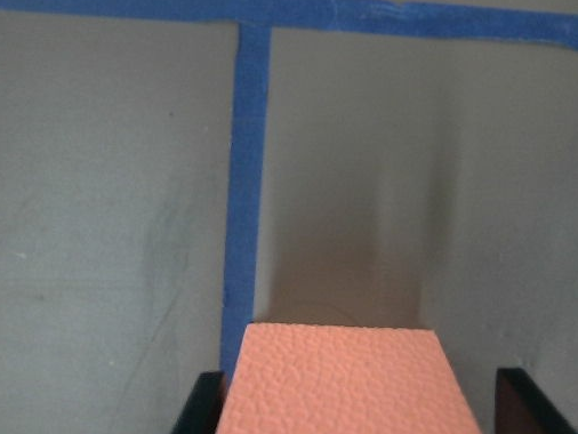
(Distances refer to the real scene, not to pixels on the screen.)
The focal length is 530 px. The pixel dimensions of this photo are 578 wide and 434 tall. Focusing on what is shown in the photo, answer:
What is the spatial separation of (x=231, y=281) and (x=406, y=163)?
0.217ft

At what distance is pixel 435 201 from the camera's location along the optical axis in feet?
0.53

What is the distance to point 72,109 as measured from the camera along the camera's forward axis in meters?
0.16

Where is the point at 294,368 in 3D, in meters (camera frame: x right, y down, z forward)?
(0.001, 0.039, 0.137)

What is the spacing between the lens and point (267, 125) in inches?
6.25

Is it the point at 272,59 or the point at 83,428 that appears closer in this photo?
the point at 272,59

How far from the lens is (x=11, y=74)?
160mm

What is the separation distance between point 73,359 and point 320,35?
0.13 meters

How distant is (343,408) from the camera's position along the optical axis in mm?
123

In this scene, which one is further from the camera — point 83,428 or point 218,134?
point 83,428

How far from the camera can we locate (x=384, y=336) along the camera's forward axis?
0.15 metres

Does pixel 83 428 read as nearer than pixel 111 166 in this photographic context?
No

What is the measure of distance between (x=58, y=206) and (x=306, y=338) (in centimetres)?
8.7

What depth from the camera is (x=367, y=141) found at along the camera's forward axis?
158mm

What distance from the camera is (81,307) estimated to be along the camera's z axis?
17.6cm

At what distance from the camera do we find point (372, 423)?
11.8cm

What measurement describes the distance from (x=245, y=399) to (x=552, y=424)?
0.07 meters

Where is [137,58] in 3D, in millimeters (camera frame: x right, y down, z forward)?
(-44, -46, 157)

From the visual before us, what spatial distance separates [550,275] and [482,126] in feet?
0.17

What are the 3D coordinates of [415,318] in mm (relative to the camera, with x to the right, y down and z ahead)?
(41, 33, 170)

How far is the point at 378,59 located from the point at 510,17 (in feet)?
0.13
